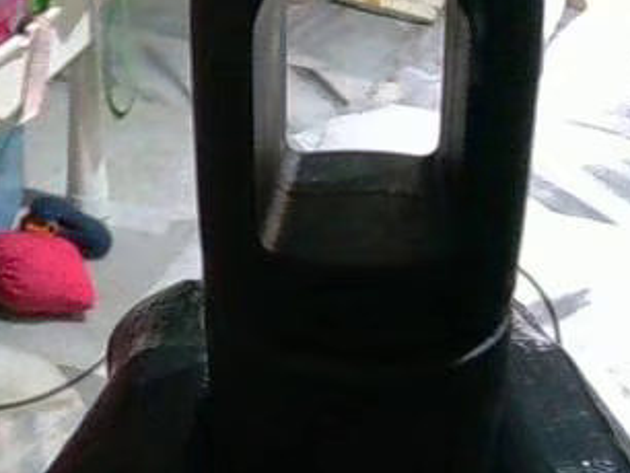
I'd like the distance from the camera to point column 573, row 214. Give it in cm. 152.7 centimetres
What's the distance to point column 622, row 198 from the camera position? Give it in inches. 62.5 inches
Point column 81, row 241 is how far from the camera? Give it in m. 1.258 metres
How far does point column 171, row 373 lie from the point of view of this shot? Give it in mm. 69 millimetres
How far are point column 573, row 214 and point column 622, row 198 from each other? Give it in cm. 12.7 centimetres
